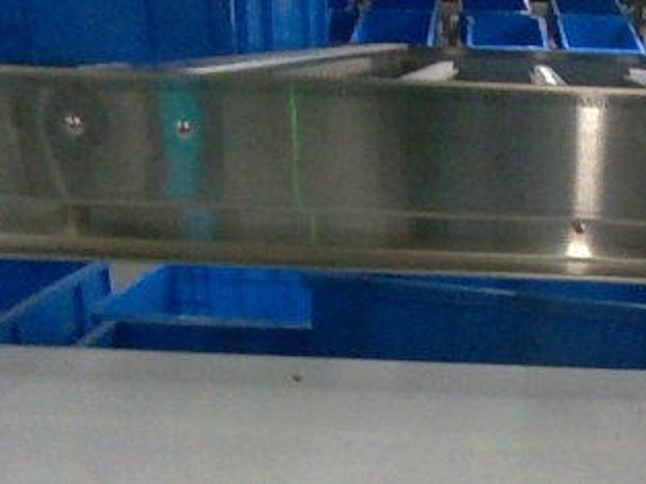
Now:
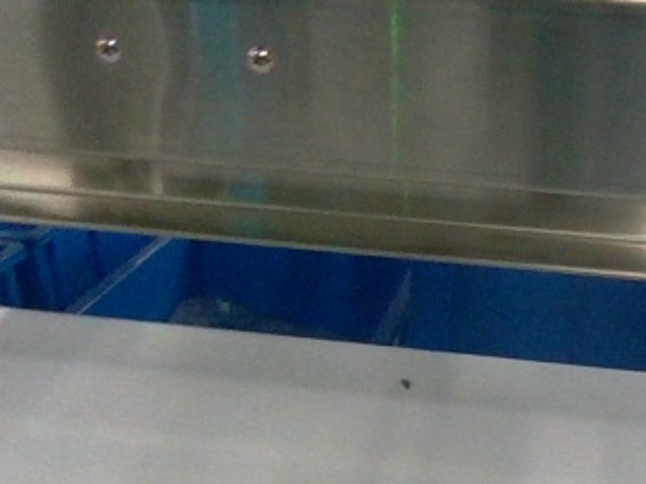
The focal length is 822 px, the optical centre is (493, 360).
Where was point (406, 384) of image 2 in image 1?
[297, 379]
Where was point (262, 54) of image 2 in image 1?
[183, 124]
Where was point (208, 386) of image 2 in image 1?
[138, 387]
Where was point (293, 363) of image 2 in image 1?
[207, 370]
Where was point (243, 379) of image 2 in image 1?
[167, 382]
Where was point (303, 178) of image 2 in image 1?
[213, 212]
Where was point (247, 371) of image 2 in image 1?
[170, 376]
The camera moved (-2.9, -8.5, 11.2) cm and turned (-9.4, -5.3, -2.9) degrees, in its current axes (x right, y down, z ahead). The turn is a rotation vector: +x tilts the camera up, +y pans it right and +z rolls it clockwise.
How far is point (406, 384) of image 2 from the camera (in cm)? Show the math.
Same point in image 1: (297, 379)
Lens distortion: small
Without the rotation = (297, 379) rotated by (9.4, 5.3, 2.9) degrees = (377, 236)
Shift in y = 236 − 384 = -148 px
Pixels from centre = 236 − 360 = -124 px
Depth = (focal length × move down − pixels from centre × move ahead) ÷ shift = (822 × (-8.5) − (-124) × 11.2) ÷ (-148) = (-6987 − (-1388.8)) ÷ (-148) = -5598.2 ÷ (-148) = 37.8 cm
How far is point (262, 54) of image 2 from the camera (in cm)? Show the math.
Same point in image 1: (183, 124)
Lens distortion: small
Without the rotation = (183, 124) rotated by (9.4, 5.3, 2.9) degrees = (267, -35)
Shift in y = -35 − 54 = -89 px
Pixels from centre = -35 − 360 = -395 px
Depth = (focal length × move down − pixels from centre × move ahead) ÷ shift = (822 × (-8.5) − (-395) × 11.2) ÷ (-89) = (-6987 − (-4424)) ÷ (-89) = -2563 ÷ (-89) = 28.8 cm
